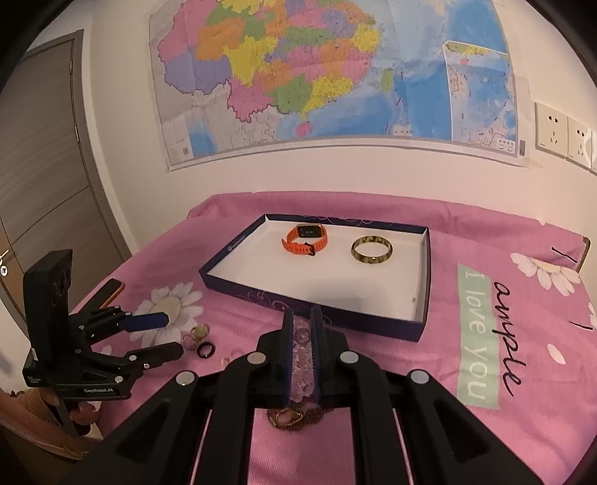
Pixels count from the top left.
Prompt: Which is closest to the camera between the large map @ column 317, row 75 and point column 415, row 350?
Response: Point column 415, row 350.

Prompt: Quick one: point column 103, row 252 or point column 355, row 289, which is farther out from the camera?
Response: Point column 103, row 252.

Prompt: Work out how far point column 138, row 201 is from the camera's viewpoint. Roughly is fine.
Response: Approx. 876mm.

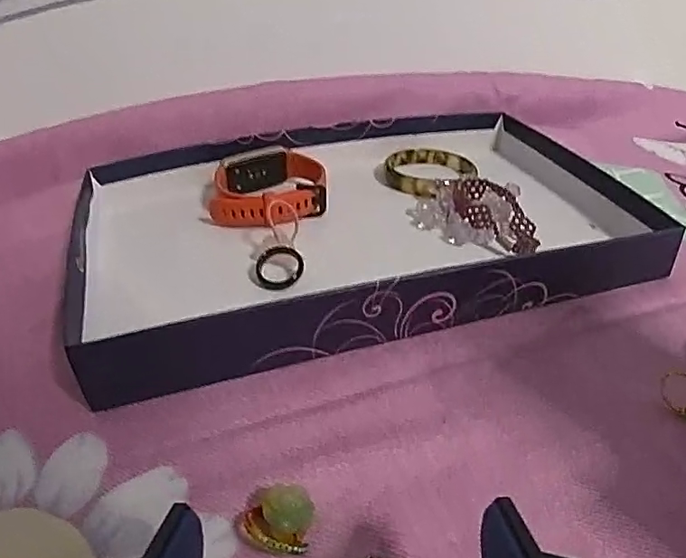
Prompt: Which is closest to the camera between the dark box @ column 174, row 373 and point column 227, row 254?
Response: The dark box @ column 174, row 373.

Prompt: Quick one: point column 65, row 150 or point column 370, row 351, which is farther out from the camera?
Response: Point column 65, row 150.

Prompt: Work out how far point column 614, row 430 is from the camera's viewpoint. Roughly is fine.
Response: Approx. 182mm.

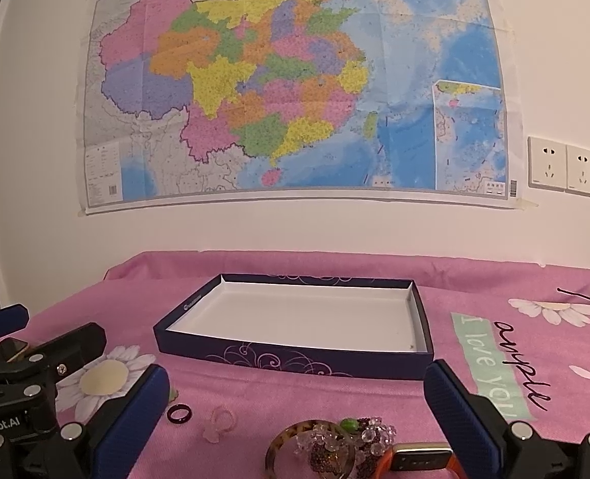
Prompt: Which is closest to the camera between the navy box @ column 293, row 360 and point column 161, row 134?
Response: The navy box @ column 293, row 360.

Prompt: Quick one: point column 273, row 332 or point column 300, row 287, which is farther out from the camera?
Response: Point column 300, row 287.

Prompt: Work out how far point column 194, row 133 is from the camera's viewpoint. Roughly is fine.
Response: Approx. 557mm.

